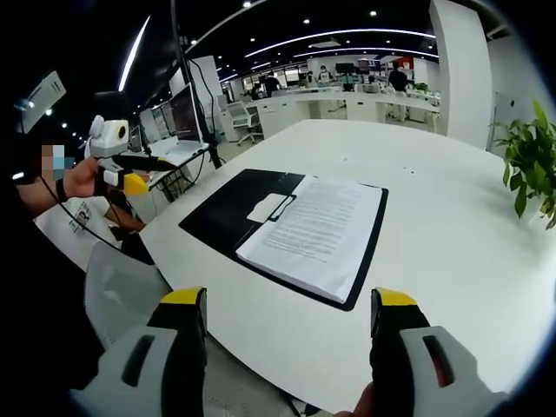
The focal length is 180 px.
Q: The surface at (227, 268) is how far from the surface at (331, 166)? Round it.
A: 17 in
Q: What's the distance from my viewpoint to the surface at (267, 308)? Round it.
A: 10 in
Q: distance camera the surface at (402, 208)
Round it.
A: 14 in
